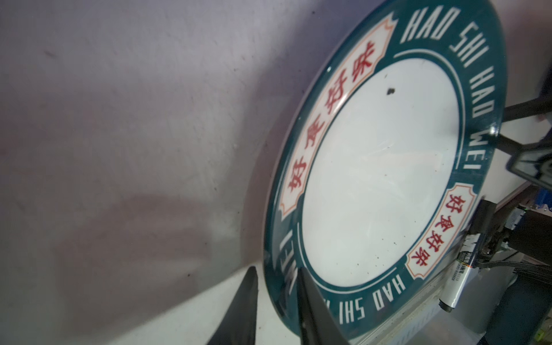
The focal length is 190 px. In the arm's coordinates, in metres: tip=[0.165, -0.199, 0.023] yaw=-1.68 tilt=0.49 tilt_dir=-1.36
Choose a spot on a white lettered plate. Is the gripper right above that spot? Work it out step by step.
White lettered plate: pixel (388, 151)
Going straight down, the gripper lands at: (275, 281)
Gap right in the picture: about 0.079 m
Gap up in the picture: about 0.051 m
Picture right, in the arm's axes = (cos(yaw), sin(yaw)) = (cos(-1.68), sin(-1.68)) = (-0.109, -0.994)
Picture up, in the arm's axes = (-sin(yaw), cos(yaw)) = (0.994, -0.109)
Move = gap right * picture right + gap up * picture up = 0.079 * (-0.109, -0.994) + 0.051 * (0.994, -0.109) = (0.042, -0.084) m
Target = tip + move = (0.165, -0.199) + (0.042, -0.084) = (0.207, -0.283) m
Length of the move = sqrt(0.042^2 + (-0.084)^2) = 0.094 m
Lined up (within 0.02 m)? 0.094 >= 0.02, so no
